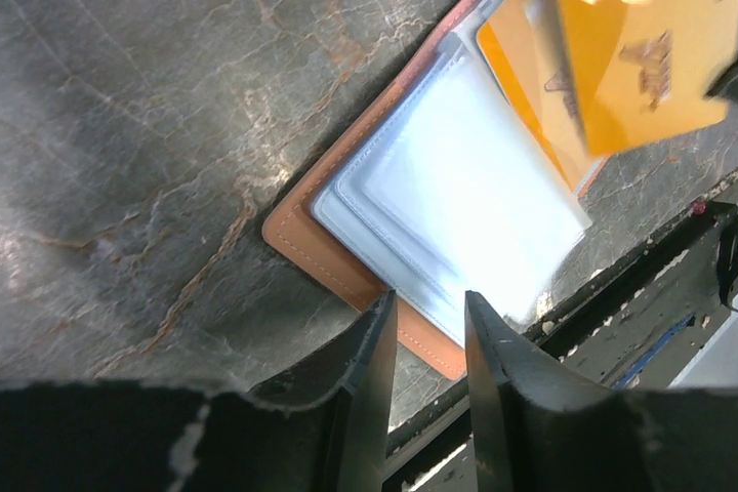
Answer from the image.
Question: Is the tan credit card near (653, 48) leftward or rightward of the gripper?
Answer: Right.

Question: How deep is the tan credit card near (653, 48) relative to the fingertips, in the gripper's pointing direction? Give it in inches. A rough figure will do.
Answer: 3 inches.

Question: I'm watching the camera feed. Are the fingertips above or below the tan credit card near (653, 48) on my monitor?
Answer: Below.

